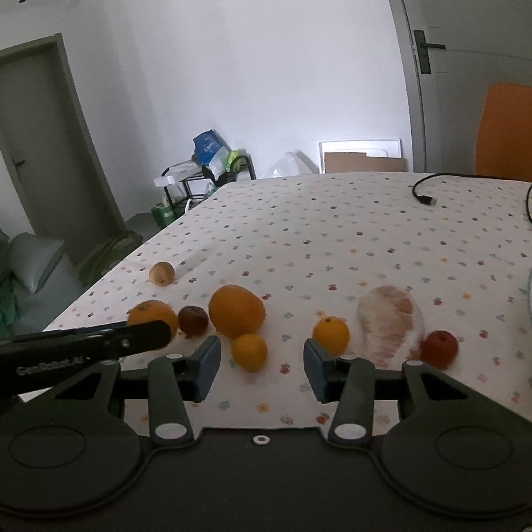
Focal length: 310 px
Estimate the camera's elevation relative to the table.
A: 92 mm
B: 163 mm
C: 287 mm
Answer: B
